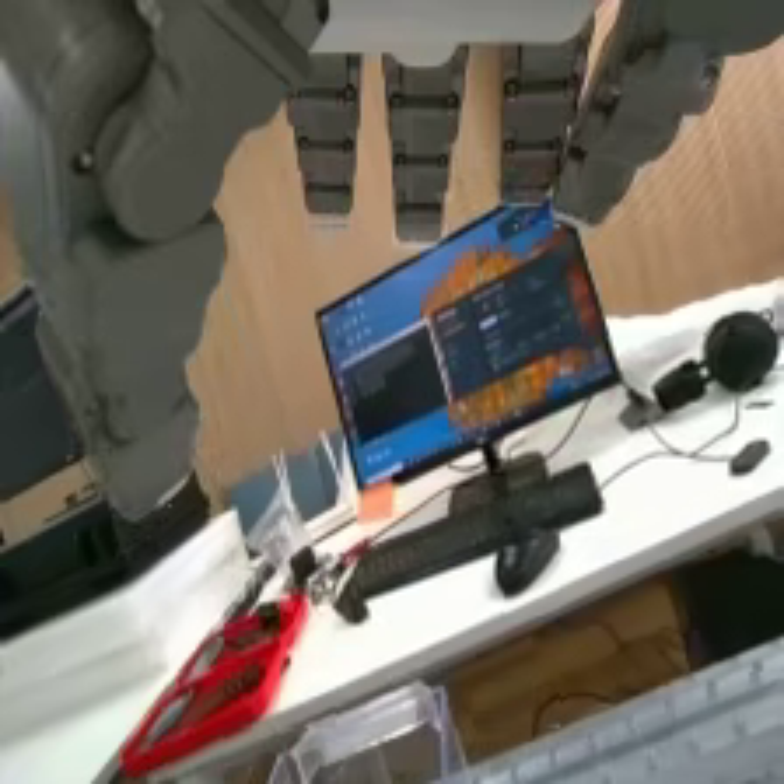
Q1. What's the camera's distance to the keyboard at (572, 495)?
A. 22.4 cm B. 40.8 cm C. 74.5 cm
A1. C.

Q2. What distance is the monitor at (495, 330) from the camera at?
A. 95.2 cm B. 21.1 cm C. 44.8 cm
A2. A.

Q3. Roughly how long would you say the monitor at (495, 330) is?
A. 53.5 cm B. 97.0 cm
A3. A.

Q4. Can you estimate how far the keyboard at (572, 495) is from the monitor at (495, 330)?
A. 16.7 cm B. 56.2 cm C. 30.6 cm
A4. C.

